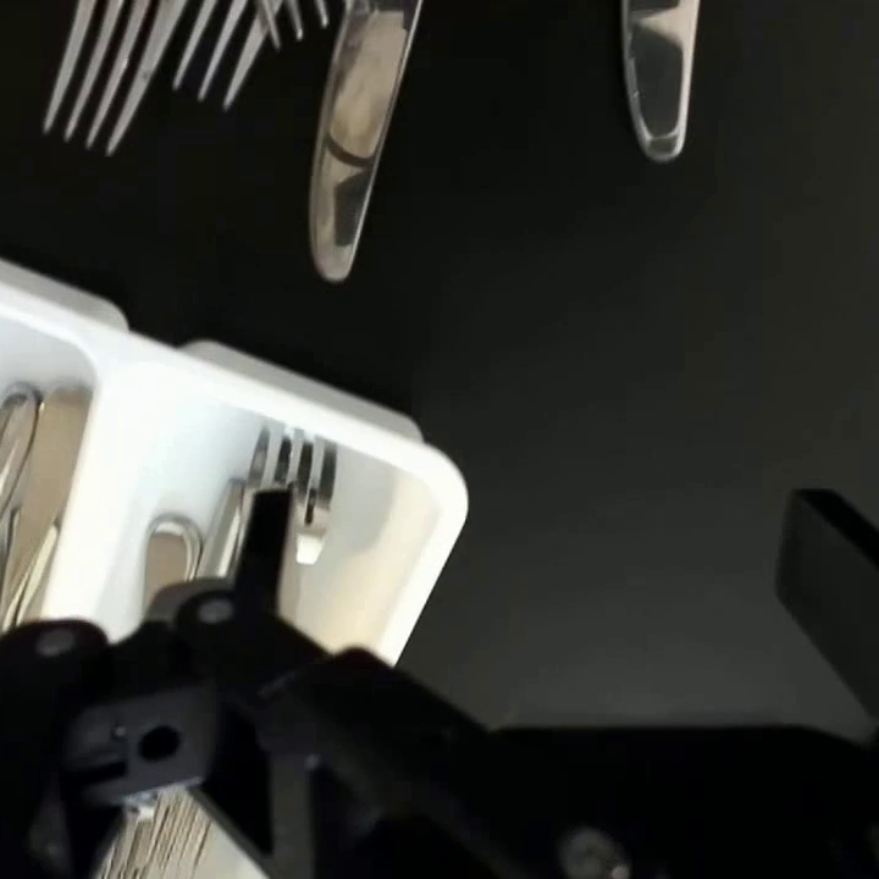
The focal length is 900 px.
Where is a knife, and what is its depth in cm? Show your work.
Location: (364, 123)
Edge pixels: (319, 126), (384, 143)
Apparent span = sqrt((384 - 319)^2 + (143 - 126)^2) = 67 px
Physical span ≈ 1.8 cm
Distance = focal length * physical span / apparent span = 900 * 1.8 / 67 = 24.2 cm
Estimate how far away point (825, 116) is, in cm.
22.3
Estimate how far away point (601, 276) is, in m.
0.248
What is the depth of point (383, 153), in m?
0.240
